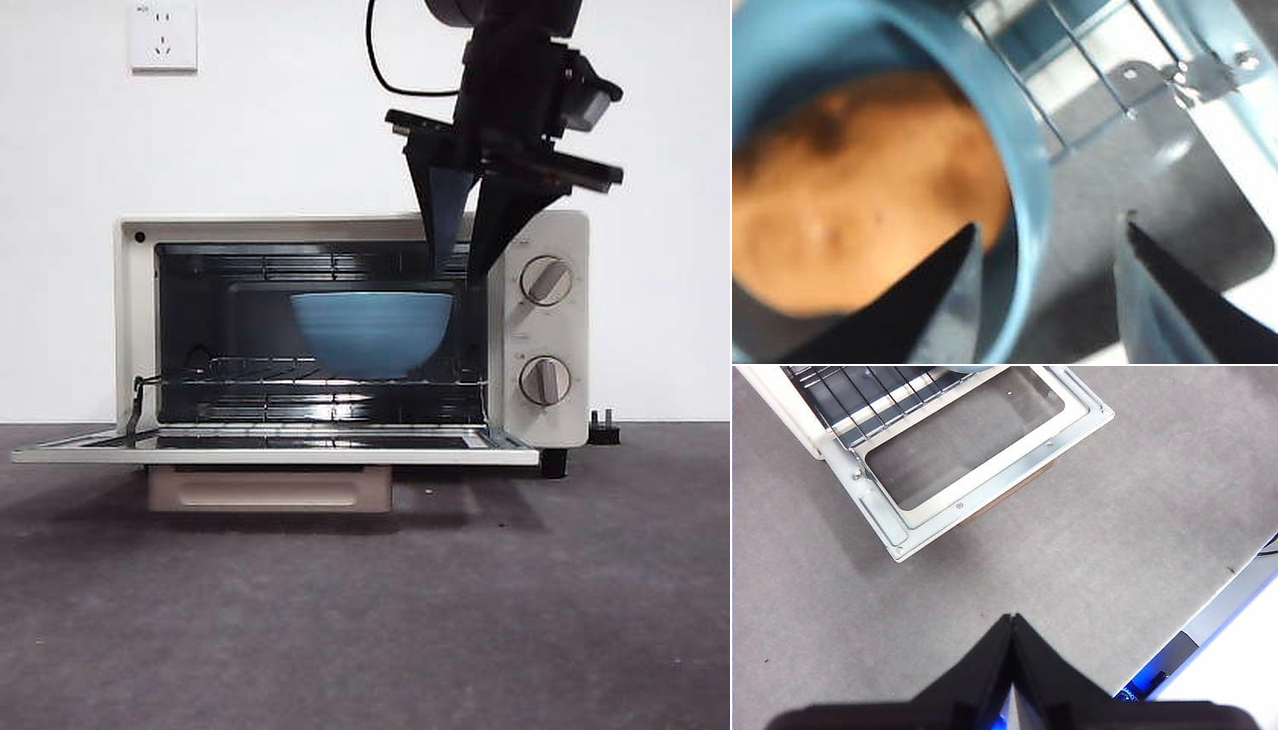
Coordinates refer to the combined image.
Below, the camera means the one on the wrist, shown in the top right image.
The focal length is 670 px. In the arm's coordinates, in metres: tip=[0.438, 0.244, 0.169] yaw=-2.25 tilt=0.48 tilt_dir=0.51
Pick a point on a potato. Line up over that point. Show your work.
Potato: at (853, 210)
Spot straight below the gripper: (1192, 129)
Gap right in the picture ≈ -0.057 m
Gap up in the picture ≈ -0.005 m
Picture right, in the arm's axes = (cos(yaw), sin(yaw)) = (cos(-2.25), sin(-2.25)) = (-0.628, -0.778)
Picture up, in the arm's axes = (-sin(yaw), cos(yaw)) = (0.778, -0.628)
Move = gap right × picture right + gap up × picture up = -0.057 × (-0.628, -0.778) + (-0.005) × (0.778, -0.628) = (0.032, 0.047) m
Target = tip + move = (0.438, 0.244) + (0.032, 0.047) = (0.470, 0.291) m
Distance to move = √(0.032² + 0.047²) = 0.057 m
Lined up before moving (within 0.02 m)? 0.057 ≥ 0.02, so no
